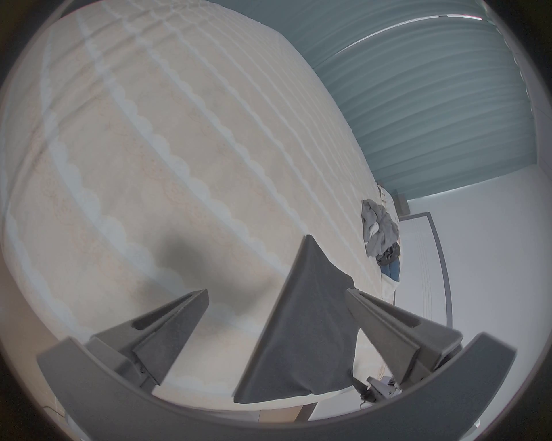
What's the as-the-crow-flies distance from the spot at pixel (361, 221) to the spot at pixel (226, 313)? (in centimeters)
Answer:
51
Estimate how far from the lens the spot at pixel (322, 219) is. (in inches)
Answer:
11
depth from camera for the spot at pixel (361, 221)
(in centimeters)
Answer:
48
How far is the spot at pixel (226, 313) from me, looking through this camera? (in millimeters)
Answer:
122
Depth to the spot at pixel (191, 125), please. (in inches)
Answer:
5
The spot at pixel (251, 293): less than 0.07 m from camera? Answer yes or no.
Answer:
No
